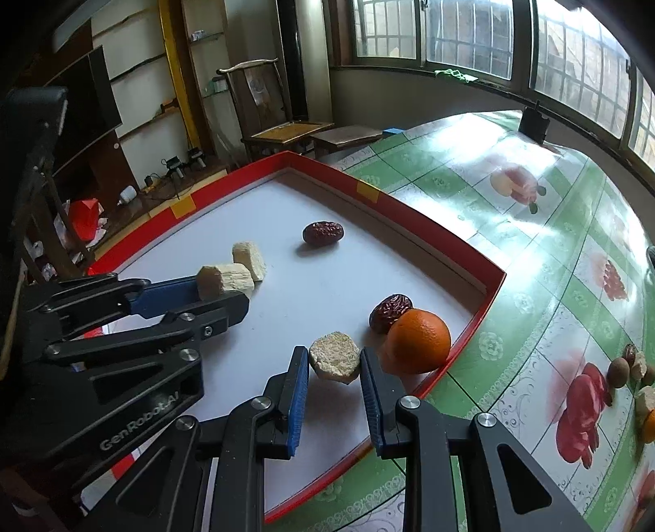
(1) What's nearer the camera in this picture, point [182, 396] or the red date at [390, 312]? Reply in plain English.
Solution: Point [182, 396].
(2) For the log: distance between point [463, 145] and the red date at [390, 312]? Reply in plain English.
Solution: Best guess: 30.0 cm.
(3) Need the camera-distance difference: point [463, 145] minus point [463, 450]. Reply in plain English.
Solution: By about 23.9 cm.
